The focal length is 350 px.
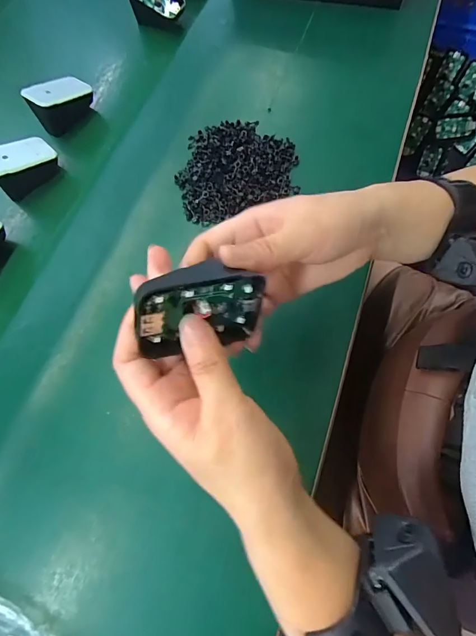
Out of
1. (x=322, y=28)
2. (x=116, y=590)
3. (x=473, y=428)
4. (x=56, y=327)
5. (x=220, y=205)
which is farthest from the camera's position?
(x=322, y=28)

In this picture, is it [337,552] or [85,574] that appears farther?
[85,574]

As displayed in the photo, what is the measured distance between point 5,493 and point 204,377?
21.8 cm

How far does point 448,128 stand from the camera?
0.626 meters

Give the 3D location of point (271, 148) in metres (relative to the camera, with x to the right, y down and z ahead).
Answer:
(0.036, -0.178, 0.373)

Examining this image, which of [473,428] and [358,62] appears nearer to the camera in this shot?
[473,428]

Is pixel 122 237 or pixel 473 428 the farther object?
pixel 122 237

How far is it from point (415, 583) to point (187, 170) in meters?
0.378

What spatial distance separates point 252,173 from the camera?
0.366 metres

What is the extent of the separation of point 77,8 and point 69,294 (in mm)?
646

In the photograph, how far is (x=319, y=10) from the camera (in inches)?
18.03

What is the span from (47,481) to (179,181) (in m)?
0.300

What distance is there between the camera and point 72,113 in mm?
407

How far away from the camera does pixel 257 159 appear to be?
0.368 meters

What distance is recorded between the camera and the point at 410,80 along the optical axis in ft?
1.495

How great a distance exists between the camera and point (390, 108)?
0.454 m

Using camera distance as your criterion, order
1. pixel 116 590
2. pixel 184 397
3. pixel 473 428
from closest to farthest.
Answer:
1. pixel 184 397
2. pixel 473 428
3. pixel 116 590

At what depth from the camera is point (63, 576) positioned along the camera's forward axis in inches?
9.90

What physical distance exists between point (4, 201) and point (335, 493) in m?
0.537

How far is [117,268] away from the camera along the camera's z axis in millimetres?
343

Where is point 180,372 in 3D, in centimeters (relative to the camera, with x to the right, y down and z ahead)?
(-3.2, 3.0, 19.6)

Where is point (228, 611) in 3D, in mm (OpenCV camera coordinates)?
(-7, 208, 252)

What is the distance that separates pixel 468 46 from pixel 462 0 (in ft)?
0.329
